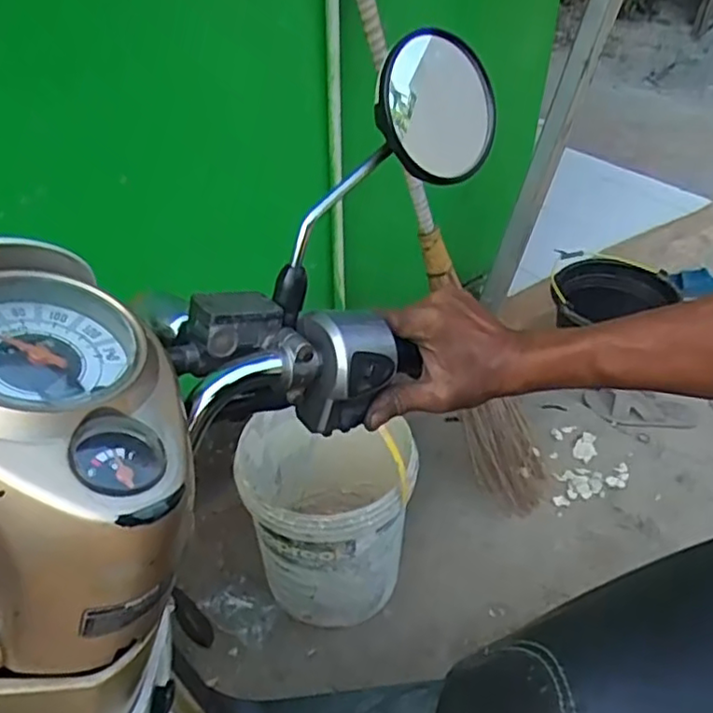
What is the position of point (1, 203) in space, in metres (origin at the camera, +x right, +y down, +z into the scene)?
(-0.774, -0.332, 1.424)

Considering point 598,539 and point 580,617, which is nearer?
point 580,617

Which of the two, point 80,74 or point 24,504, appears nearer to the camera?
point 24,504

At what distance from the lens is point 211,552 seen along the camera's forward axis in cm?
131.3

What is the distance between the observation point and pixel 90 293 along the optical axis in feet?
1.19

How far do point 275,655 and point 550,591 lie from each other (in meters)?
0.54

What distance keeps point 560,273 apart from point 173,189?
39.86 inches

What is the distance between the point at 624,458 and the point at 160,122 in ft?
4.11

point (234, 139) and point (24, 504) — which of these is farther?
point (234, 139)

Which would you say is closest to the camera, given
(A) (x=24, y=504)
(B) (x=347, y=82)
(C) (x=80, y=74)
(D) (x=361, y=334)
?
(A) (x=24, y=504)

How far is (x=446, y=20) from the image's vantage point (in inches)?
47.53

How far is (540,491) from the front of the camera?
4.662 ft

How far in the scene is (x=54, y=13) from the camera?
1.19 meters

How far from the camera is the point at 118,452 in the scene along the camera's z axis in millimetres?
316

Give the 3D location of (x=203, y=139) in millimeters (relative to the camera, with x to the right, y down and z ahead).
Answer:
(-311, -442, 1331)

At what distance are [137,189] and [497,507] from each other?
105.5 centimetres

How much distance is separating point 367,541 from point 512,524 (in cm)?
45.9

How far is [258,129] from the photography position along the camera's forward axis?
49.32 inches

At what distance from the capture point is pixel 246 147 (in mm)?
1308

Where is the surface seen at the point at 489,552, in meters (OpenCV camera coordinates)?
(0.266, 0.393, 1.307)

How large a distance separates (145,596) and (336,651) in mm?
976

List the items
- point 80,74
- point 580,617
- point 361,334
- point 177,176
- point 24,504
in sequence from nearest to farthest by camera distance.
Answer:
point 24,504 → point 361,334 → point 580,617 → point 80,74 → point 177,176

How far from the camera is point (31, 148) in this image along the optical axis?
1398 mm
